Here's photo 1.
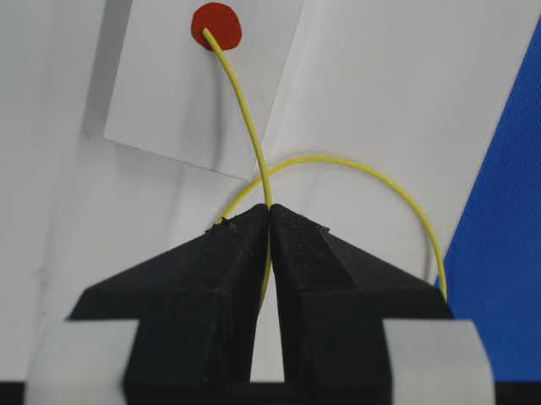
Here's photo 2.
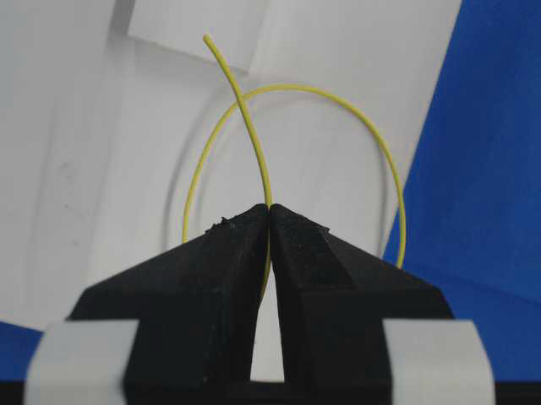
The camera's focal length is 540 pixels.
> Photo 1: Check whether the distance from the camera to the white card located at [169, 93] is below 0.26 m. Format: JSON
{"answer": true}
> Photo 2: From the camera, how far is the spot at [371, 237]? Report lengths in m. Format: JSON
{"answer_m": 0.275}
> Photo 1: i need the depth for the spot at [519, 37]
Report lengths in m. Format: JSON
{"answer_m": 0.204}
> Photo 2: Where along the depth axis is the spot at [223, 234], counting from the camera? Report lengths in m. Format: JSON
{"answer_m": 0.115}
